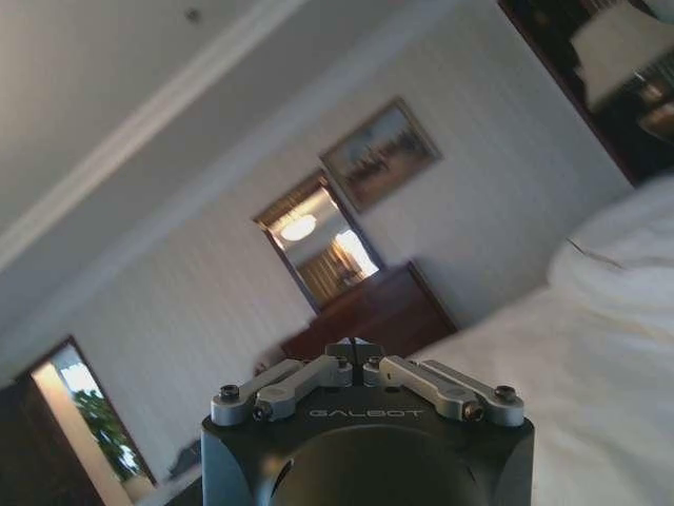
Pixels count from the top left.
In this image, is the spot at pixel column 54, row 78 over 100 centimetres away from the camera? yes
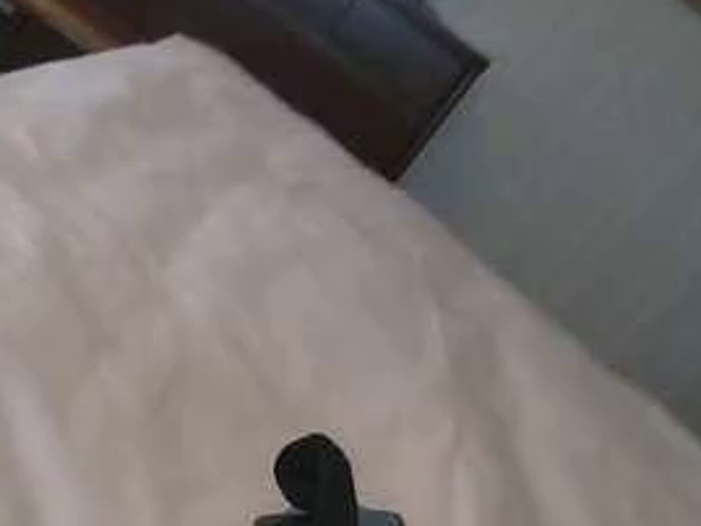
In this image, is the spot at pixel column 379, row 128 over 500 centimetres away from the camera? no
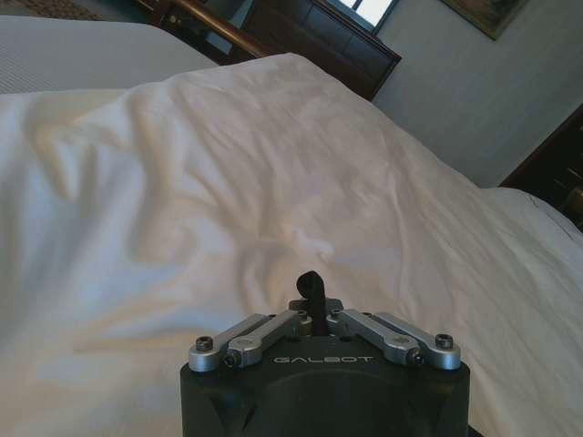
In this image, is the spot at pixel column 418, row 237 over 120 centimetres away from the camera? no
